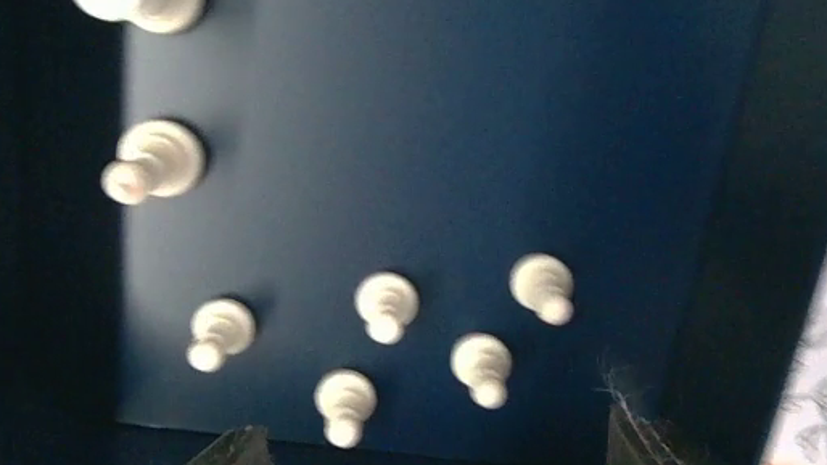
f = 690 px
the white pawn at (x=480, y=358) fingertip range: 3.9 inches.
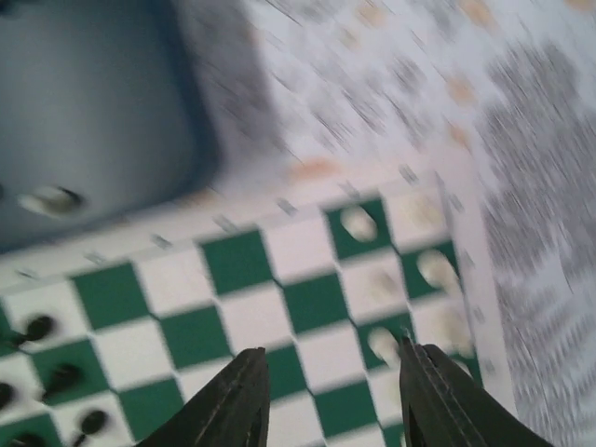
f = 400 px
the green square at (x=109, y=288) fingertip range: 7.3 inches.
